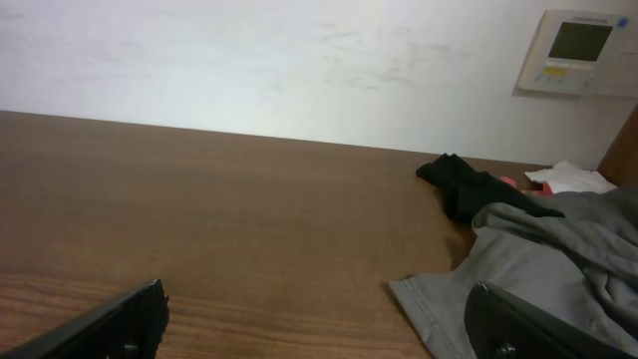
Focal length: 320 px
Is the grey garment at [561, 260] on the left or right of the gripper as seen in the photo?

right

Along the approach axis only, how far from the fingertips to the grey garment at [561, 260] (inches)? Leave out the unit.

6.7

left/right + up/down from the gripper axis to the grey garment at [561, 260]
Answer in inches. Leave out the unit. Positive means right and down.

[9.0, 4.8]

